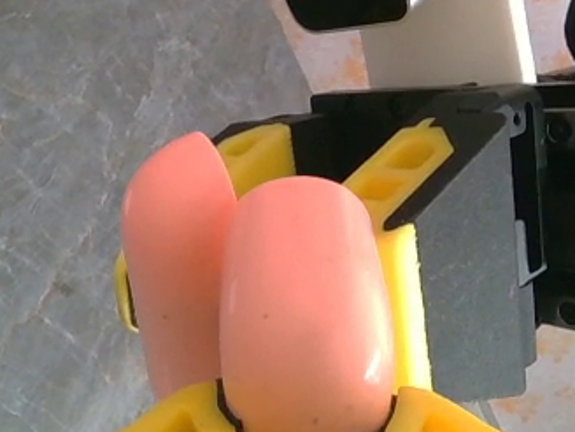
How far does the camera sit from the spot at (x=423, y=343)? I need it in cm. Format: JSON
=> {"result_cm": 12.1}
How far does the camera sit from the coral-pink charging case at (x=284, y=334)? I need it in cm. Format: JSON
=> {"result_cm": 7.4}
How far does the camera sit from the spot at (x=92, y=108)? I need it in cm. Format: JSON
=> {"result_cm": 38.6}
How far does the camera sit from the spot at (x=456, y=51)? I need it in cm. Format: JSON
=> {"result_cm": 17.6}
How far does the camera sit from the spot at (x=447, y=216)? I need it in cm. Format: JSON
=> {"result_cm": 12.3}
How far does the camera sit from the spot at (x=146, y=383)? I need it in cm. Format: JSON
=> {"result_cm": 36.9}
